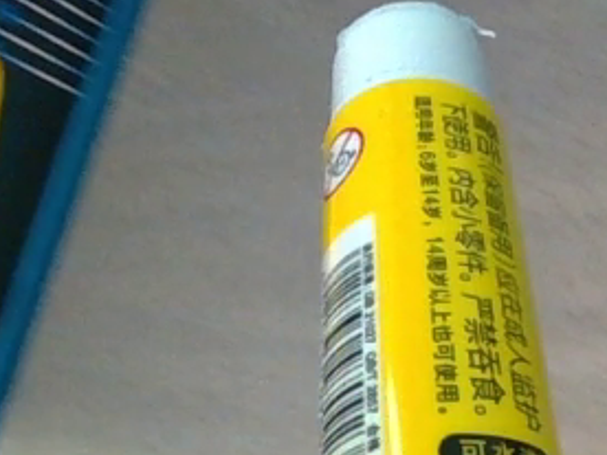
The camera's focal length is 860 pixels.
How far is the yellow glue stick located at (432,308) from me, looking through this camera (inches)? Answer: It's roughly 3.4 inches from the lens.
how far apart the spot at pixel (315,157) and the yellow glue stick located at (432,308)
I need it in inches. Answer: It comes to 20.2 inches.
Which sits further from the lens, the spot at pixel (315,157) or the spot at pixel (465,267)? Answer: The farther one is the spot at pixel (315,157).
